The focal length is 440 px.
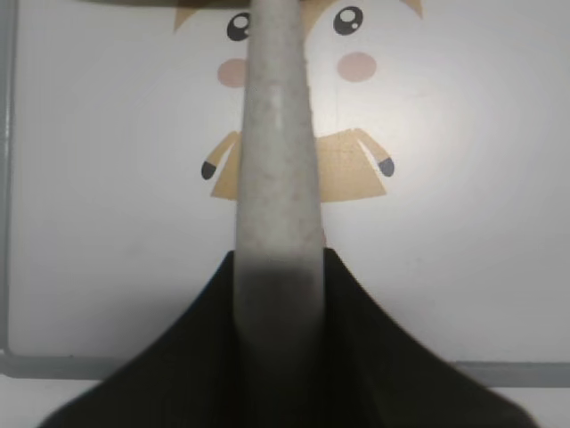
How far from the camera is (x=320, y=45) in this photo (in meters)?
0.16

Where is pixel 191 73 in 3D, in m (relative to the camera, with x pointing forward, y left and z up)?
(0.163, 0.035, 0.046)

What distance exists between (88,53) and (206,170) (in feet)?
0.21

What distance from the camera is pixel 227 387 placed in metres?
0.08

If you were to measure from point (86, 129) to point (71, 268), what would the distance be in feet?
0.17

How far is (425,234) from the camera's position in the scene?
0.15m

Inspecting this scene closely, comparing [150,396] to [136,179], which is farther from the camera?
[136,179]

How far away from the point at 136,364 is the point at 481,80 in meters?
0.14

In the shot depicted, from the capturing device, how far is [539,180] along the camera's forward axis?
5.82 inches

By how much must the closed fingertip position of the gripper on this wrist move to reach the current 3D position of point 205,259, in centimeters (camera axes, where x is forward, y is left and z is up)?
(3.8, 2.9, 0.3)

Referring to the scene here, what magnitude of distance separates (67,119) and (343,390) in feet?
0.48

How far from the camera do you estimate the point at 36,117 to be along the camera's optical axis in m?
0.17

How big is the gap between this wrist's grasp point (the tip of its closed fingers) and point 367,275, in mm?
43

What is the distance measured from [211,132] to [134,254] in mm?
53

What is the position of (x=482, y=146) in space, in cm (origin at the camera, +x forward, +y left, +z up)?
(15.0, -6.7, 1.7)

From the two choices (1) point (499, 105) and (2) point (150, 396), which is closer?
(2) point (150, 396)

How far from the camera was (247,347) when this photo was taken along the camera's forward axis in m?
0.08

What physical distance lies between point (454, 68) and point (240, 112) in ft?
0.25

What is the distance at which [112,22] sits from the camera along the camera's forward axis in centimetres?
16.7

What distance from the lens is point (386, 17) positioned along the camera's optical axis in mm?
156

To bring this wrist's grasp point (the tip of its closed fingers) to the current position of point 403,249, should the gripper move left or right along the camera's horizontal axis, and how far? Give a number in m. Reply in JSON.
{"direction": "right", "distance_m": 0.042}

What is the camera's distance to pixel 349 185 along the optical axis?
0.15 m

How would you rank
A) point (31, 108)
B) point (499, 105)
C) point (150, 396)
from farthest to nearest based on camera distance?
point (31, 108) > point (499, 105) > point (150, 396)

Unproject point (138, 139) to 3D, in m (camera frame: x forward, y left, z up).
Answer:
(0.164, 0.056, 0.022)

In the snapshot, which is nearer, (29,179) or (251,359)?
(251,359)

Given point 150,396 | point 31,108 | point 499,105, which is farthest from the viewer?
point 31,108

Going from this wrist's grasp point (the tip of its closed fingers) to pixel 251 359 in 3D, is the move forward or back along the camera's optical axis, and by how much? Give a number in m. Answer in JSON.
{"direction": "back", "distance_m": 0.045}
